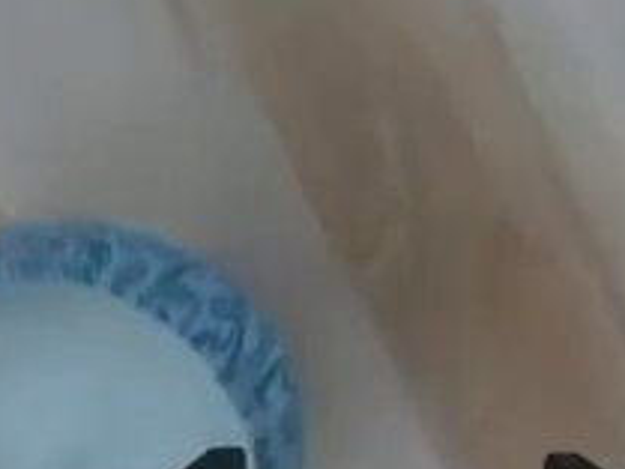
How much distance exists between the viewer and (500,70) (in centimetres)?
14.6

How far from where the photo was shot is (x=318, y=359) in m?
0.154

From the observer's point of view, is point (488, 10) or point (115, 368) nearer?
point (115, 368)

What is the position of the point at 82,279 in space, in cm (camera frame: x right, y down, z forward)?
(-2.8, 0.6, 11.8)

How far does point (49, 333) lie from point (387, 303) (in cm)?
5.5

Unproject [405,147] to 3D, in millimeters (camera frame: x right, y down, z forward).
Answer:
(14, -13, 148)

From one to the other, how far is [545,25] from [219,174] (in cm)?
5.3

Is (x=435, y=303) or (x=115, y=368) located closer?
(x=115, y=368)

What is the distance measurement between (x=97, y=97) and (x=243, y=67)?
23 mm

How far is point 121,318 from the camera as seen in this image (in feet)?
0.388

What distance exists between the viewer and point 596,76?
0.476 feet

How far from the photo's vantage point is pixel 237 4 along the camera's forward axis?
14.7 cm

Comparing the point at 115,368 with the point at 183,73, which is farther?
the point at 183,73

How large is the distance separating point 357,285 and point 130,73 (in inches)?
1.87

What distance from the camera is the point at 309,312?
0.153 metres

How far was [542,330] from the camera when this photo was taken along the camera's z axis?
0.495ft

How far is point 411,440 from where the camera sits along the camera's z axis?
155 millimetres

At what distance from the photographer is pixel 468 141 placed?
14.8 centimetres

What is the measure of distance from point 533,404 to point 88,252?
0.074 metres

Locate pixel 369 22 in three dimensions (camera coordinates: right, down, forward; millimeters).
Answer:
(8, -31, 146)

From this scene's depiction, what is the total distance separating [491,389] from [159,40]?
7.5cm
